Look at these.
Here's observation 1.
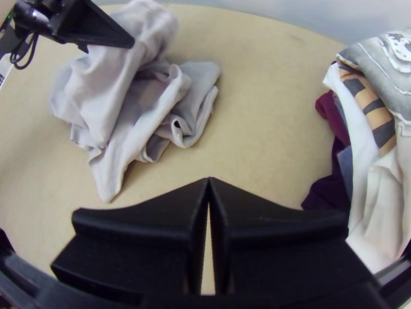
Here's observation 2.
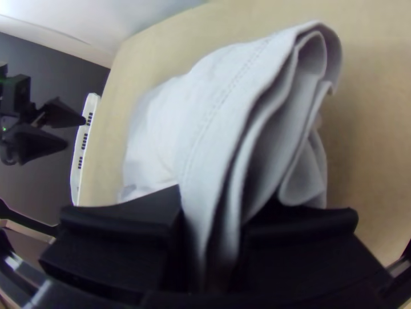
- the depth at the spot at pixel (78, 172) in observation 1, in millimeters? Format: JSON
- {"result_mm": 268}
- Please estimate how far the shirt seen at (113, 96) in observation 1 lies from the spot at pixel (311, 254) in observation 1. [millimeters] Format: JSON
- {"result_mm": 248}
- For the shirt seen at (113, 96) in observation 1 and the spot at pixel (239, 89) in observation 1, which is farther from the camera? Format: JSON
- {"result": "spot at pixel (239, 89) in observation 1"}
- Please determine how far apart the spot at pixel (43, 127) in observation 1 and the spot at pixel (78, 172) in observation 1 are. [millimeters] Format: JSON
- {"result_mm": 161}
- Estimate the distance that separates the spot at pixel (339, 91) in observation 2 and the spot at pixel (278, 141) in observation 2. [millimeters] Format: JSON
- {"result_mm": 113}
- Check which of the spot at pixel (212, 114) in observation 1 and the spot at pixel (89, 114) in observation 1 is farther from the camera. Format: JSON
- {"result": "spot at pixel (212, 114) in observation 1"}
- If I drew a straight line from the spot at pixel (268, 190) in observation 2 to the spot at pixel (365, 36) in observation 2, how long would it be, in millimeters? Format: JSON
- {"result_mm": 166}
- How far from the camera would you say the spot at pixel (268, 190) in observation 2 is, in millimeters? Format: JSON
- {"result_mm": 61}
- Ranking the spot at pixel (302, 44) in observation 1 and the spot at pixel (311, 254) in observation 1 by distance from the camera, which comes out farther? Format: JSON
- {"result": "spot at pixel (302, 44) in observation 1"}
